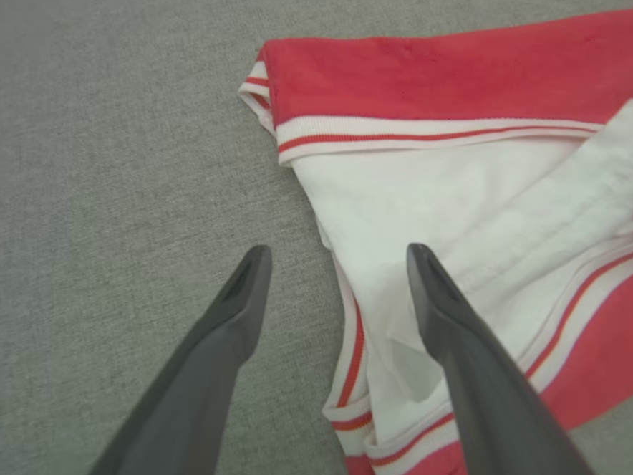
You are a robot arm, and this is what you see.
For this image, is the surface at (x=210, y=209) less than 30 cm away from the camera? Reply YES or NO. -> YES
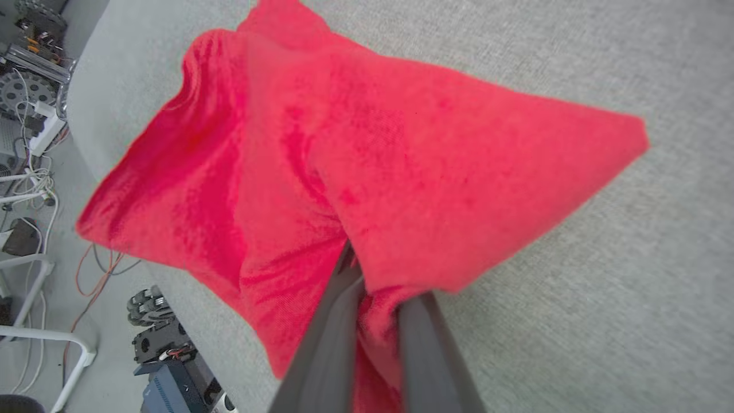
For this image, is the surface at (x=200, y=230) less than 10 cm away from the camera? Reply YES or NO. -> NO
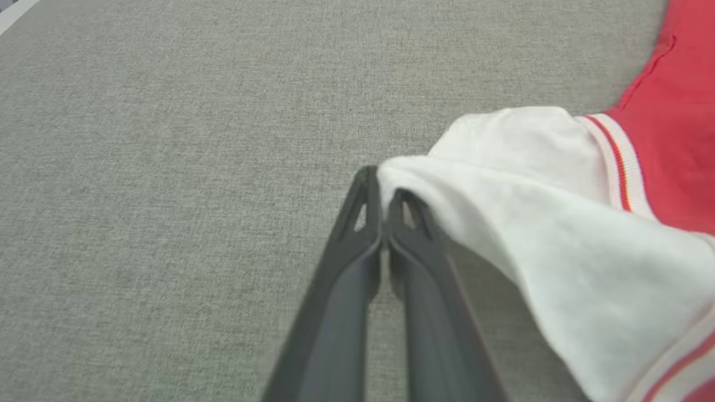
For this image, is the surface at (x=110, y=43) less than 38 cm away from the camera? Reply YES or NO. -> YES
